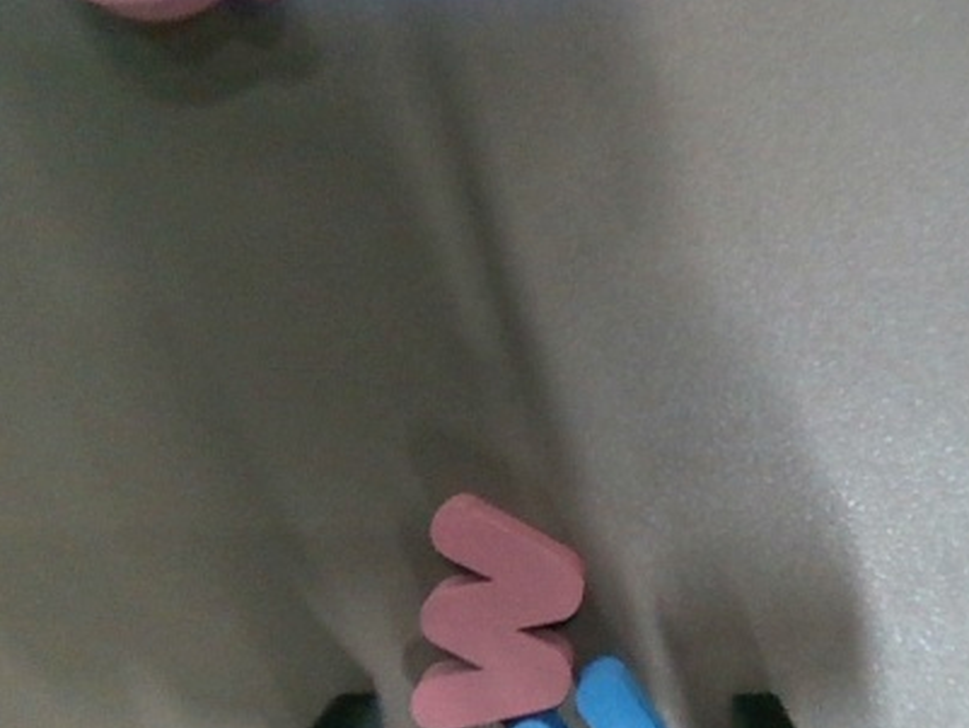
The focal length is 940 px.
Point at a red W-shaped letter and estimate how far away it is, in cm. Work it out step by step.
Pixel: (511, 671)
Endpoints: (488, 721), (512, 516)
Size in pixels = √((512 - 488)² + (721 - 516)²) = 206 px
True size ≈ 3.2 cm
Depth = focal length · true size / size in pixels = 940 · 3.2 / 206 = 14.6 cm
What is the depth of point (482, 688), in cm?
14.5
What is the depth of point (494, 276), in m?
0.147
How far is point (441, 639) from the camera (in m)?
0.144
